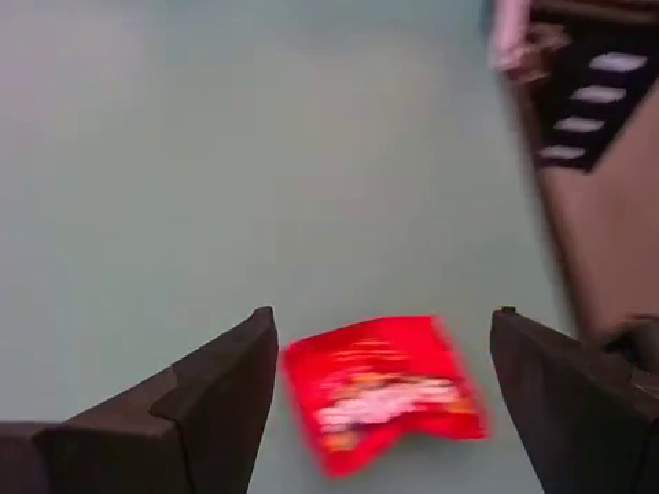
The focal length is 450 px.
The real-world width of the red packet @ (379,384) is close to 8 cm.
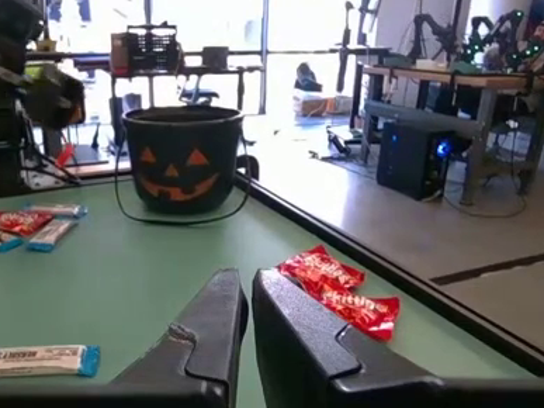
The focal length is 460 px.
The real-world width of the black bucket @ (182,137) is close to 14 cm.
